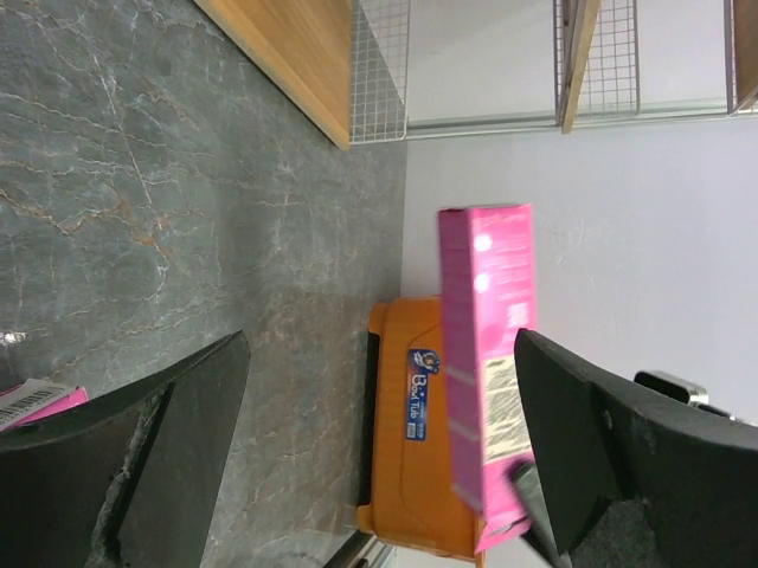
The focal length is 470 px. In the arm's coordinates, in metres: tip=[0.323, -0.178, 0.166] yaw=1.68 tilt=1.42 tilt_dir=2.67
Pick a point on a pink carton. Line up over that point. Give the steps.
Pink carton: at (486, 241)
Spot straight below the gripper: (15, 341)
Offset right in the picture ≈ 0.076 m
Offset up in the picture ≈ 0.045 m
Picture right, in the arm's axes = (cos(yaw), sin(yaw)) = (cos(1.68), sin(1.68)) = (-0.109, 0.994)
Picture up, in the arm's axes = (-sin(yaw), cos(yaw)) = (-0.994, -0.109)
Move = offset right * picture right + offset up * picture up = 0.076 * (-0.109, 0.994) + 0.045 * (-0.994, -0.109) = (-0.053, 0.071) m
Goal = tip + move = (0.323, -0.178) + (-0.053, 0.071) = (0.270, -0.107) m
Length of the move = sqrt((-0.053)^2 + 0.071^2) = 0.089 m
Lined up before moving (within 0.02 m)? 0.089 >= 0.02, so no
